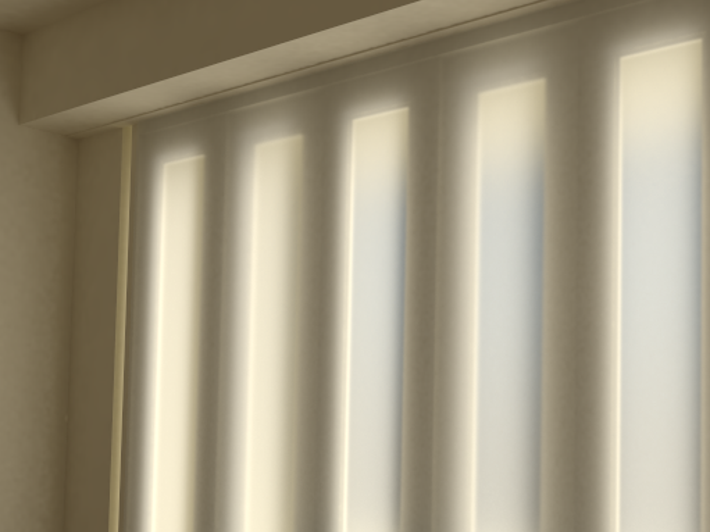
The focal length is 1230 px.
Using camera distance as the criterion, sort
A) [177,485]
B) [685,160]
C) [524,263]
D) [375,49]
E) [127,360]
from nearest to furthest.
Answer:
[685,160], [524,263], [375,49], [177,485], [127,360]

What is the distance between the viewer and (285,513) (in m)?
4.42

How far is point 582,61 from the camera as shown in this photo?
12.3 feet

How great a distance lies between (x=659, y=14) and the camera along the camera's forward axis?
11.7ft

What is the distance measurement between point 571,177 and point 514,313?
448 millimetres

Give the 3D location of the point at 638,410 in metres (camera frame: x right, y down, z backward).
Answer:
(0.80, 0.41, -3.45)

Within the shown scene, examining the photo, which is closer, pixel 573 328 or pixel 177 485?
pixel 573 328

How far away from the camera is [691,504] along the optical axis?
3.30 meters

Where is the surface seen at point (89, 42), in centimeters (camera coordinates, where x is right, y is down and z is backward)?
(-108, -91, -515)

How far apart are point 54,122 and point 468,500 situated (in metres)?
2.66

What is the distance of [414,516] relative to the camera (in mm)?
3982

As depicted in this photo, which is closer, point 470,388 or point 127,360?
point 470,388

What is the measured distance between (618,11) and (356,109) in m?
1.08

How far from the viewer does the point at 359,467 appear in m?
4.19

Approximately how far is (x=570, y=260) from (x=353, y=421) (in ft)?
3.32

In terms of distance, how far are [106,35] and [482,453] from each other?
2405 millimetres

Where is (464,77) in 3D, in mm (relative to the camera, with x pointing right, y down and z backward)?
(358, -612, -4064)

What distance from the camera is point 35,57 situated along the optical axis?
544 cm

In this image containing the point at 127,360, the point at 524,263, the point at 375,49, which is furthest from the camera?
the point at 127,360

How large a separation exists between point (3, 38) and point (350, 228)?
2.06 meters

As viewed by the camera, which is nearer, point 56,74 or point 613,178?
point 613,178

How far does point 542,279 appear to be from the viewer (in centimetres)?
374

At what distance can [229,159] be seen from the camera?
16.0 feet
